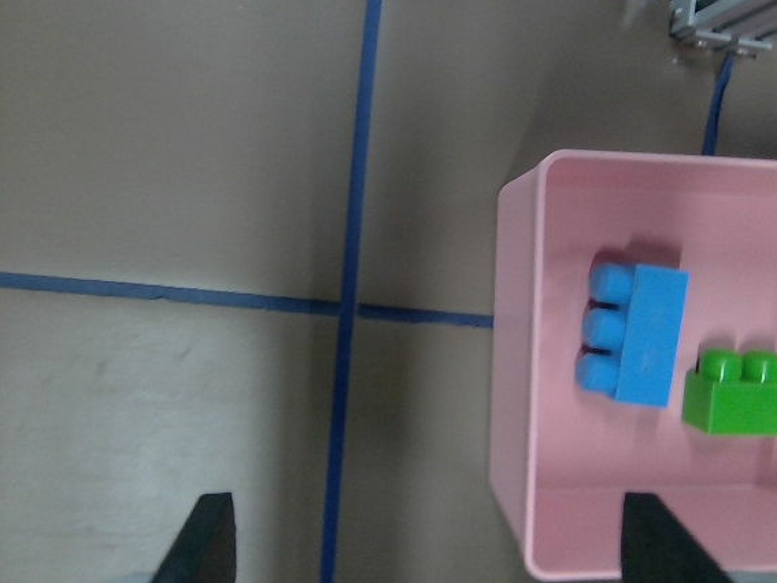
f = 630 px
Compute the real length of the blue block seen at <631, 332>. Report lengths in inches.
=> approx. 3.8 in
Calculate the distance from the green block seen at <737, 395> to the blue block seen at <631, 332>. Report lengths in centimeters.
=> approx. 9.4 cm
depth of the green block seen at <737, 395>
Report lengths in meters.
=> approx. 0.448 m
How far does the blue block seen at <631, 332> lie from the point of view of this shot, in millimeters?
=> approx. 435 mm
